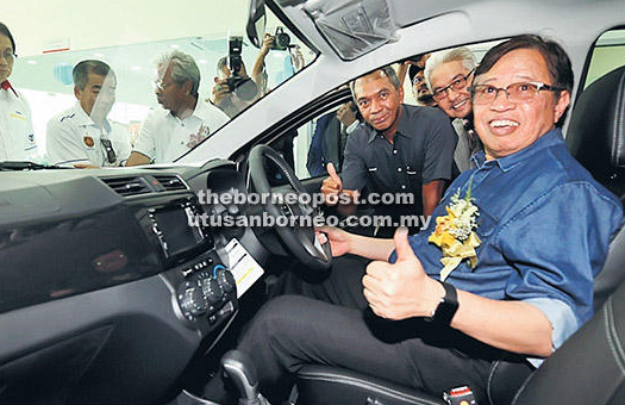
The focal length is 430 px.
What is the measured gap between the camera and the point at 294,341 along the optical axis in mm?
1315

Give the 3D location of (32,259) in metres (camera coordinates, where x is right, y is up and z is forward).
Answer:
(-0.58, -0.12, 0.88)

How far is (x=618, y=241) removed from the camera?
1.07m

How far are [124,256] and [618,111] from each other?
4.40ft

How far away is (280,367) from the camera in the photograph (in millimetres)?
1354

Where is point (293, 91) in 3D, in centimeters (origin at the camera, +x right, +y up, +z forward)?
(-9, 52, 204)

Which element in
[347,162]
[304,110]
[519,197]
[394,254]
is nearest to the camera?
[519,197]

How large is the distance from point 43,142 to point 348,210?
1.75 metres

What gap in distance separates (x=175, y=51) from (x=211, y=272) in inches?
71.7

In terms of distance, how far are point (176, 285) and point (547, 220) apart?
3.10 ft

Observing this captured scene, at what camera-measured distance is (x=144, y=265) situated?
1.11 meters

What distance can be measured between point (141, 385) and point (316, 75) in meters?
1.47

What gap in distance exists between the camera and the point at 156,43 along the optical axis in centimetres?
569

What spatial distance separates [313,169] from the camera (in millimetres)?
2746

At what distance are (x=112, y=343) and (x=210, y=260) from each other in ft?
1.28

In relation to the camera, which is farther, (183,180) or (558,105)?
(183,180)

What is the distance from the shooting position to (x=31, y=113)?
109 inches

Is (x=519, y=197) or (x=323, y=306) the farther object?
(x=323, y=306)

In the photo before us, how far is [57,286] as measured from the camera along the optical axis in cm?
91

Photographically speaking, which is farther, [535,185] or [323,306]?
[323,306]

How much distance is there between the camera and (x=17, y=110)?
2.67 metres

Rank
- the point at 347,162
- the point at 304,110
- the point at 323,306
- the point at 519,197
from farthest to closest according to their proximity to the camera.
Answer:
the point at 347,162
the point at 304,110
the point at 323,306
the point at 519,197

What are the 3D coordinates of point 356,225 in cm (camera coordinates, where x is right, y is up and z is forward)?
(26, -14, 253)
